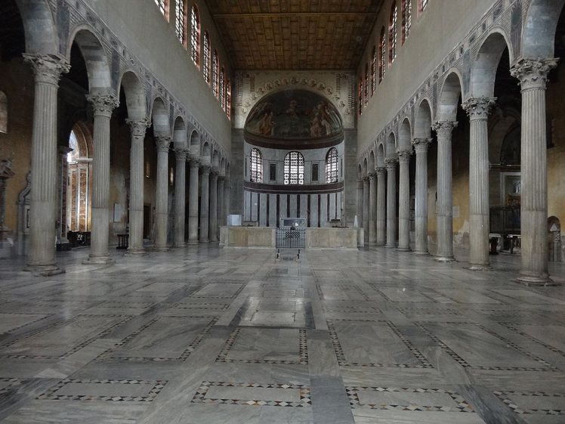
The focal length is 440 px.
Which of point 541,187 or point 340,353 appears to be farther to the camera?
point 541,187

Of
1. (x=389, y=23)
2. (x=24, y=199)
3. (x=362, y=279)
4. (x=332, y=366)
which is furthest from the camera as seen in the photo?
(x=389, y=23)

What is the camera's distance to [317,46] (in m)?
34.2

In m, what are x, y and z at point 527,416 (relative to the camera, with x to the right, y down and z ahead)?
(1.81, 1.51, 3.22)

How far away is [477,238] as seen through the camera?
1347 centimetres

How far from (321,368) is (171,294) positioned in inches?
194

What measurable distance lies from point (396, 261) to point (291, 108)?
1224 inches

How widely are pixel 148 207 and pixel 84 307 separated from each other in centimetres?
2440

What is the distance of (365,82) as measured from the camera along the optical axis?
115ft

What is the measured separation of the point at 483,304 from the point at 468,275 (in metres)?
4.68

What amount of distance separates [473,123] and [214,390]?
41.4 ft

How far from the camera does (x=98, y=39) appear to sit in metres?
13.3

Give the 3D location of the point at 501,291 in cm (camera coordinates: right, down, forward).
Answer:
(466, 169, 929)

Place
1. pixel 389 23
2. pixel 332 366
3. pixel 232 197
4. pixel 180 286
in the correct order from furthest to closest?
1. pixel 232 197
2. pixel 389 23
3. pixel 180 286
4. pixel 332 366

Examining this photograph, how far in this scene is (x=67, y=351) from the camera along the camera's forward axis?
15.5 ft

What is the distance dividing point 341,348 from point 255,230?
63.2 feet

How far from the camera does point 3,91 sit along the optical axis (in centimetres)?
1634

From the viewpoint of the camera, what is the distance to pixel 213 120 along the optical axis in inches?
1255

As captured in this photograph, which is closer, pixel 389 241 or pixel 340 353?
pixel 340 353

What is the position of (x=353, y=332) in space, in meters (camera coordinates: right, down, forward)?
(0.91, 1.55, 5.65)

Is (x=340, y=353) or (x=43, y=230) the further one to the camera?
(x=43, y=230)

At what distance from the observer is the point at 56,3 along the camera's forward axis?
11.0m

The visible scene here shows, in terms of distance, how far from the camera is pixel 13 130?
16.8m
